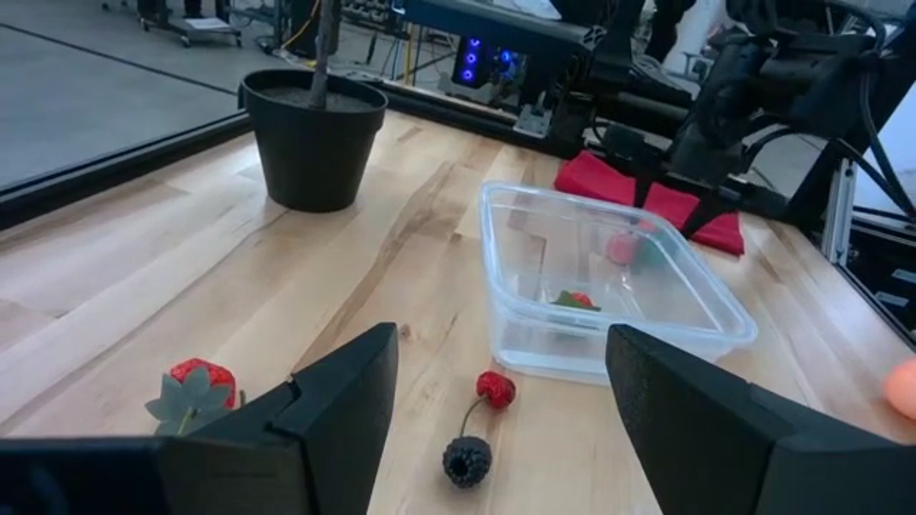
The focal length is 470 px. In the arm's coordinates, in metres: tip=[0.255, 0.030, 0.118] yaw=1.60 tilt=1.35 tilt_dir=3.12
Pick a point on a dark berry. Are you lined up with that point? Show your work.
Dark berry: at (465, 457)
Where the gripper would land if lowered straight down: below the picture
Gap right in the picture ≈ 0.018 m
Gap up in the picture ≈ 0.058 m
Picture right, in the arm's axes = (cos(yaw), sin(yaw)) = (cos(1.60), sin(1.60)) = (-0.029, 1.000)
Picture up, in the arm's axes = (-sin(yaw), cos(yaw)) = (-1.000, -0.029)
Move = gap right × picture right + gap up × picture up = 0.018 × (-0.029, 1.000) + 0.058 × (-1.000, -0.029) = (-0.059, 0.016) m
New position = tip + move = (0.255, 0.030) + (-0.059, 0.016) = (0.196, 0.046) m
Distance to move = √((-0.059)² + 0.016²) = 0.061 m
Lined up (within 0.02 m)? 0.061 ≥ 0.02, so no
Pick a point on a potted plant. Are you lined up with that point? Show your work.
Potted plant: at (317, 112)
Where the gripper would land if lowered straight down: below the picture
Gap right in the picture ≈ -0.115 m
Gap up in the picture ≈ 0.276 m
Picture right, in the arm's axes = (cos(yaw), sin(yaw)) = (cos(1.60), sin(1.60)) = (-0.029, 1.000)
Picture up, in the arm's axes = (-sin(yaw), cos(yaw)) = (-1.000, -0.029)
Move = gap right × picture right + gap up × picture up = -0.115 × (-0.029, 1.000) + 0.276 × (-1.000, -0.029) = (-0.273, -0.123) m
New position = tip + move = (0.255, 0.030) + (-0.273, -0.123) = (-0.018, -0.093) m
Distance to move = √((-0.273)² + (-0.123)²) = 0.299 m
Lined up (within 0.02 m)? 0.299 ≥ 0.02, so no
